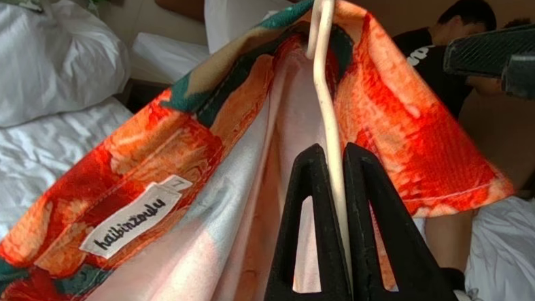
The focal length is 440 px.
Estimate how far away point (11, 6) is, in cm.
81.4
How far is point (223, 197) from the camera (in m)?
0.169
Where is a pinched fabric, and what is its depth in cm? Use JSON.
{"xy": [40, 276], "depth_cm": 16.6}
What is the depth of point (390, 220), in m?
0.098
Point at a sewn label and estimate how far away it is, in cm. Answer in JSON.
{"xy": [136, 218], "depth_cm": 16.4}
